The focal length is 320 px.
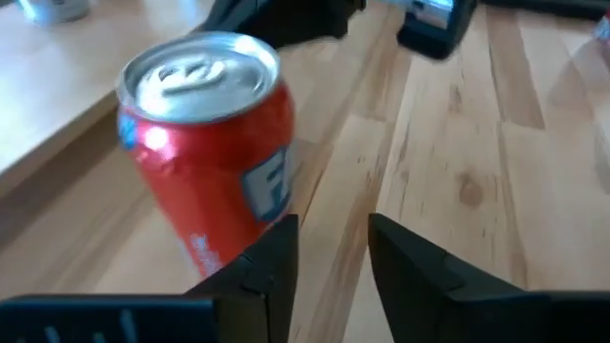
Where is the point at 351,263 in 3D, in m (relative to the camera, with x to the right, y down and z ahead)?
(0.029, 0.057, 0.194)

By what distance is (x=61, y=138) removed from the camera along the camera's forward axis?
0.672 ft

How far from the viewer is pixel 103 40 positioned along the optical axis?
0.28 m

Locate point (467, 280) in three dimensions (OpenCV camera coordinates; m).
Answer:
(0.032, 0.021, 0.061)

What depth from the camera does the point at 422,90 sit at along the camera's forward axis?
0.33 meters

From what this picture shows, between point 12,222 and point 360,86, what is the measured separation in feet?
0.99

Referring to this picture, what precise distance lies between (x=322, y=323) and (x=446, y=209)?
0.395 feet

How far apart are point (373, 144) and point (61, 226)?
0.764ft

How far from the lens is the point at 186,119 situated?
91 mm

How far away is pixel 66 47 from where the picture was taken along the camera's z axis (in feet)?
0.89

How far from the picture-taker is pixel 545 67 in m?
0.37

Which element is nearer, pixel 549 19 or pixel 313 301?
pixel 313 301

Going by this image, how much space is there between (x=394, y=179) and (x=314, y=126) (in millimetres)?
86

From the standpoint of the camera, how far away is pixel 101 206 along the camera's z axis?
0.710 feet

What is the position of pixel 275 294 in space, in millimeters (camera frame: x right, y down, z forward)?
(-6, 25, 64)

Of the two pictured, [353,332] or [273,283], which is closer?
[273,283]

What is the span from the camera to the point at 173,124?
91mm

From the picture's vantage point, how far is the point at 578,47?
0.41m

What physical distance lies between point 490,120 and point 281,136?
0.27 metres

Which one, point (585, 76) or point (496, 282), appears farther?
point (585, 76)

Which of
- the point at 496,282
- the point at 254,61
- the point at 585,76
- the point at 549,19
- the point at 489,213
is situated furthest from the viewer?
the point at 549,19

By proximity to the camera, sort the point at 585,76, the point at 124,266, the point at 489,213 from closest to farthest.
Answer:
the point at 124,266, the point at 489,213, the point at 585,76

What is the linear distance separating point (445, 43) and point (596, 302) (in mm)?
146
